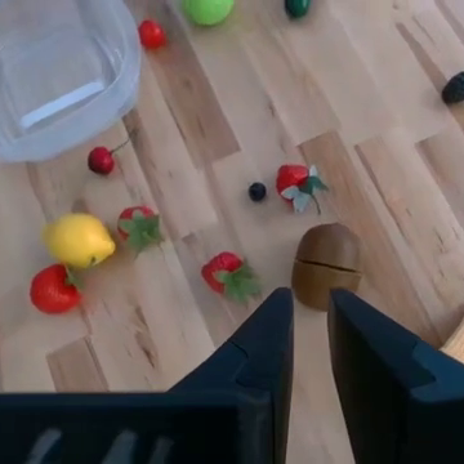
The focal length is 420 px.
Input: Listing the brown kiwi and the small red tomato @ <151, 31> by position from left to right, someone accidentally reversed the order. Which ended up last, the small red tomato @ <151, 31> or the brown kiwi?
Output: The small red tomato.
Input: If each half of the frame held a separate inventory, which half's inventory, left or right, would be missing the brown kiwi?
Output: Left.
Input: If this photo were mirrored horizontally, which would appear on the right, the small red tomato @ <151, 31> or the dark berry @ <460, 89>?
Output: The small red tomato.
